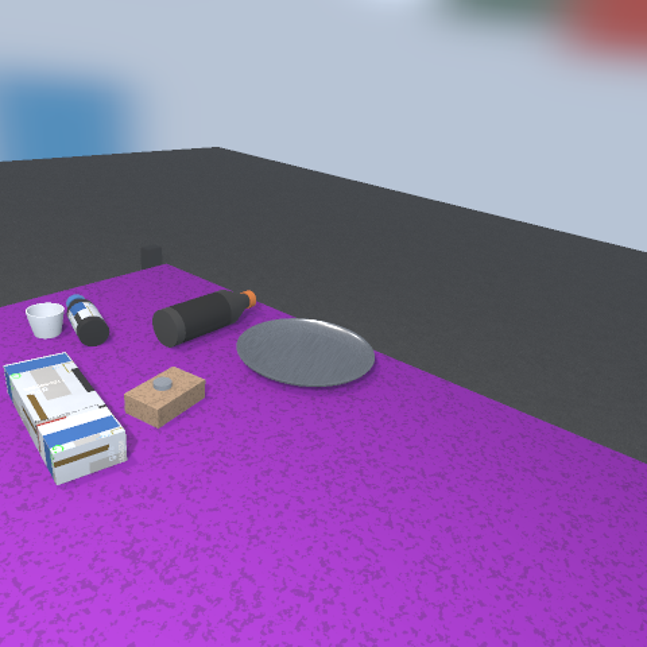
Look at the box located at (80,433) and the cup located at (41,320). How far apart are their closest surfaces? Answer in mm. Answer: 118
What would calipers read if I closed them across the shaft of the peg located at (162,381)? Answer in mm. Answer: 23
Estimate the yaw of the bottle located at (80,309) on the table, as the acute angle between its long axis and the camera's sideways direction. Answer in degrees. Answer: 56
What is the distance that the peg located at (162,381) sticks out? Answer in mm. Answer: 6
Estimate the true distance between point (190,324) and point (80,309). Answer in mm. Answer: 168
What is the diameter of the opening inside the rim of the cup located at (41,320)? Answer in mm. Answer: 48
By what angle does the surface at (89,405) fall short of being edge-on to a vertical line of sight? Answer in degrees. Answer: 90
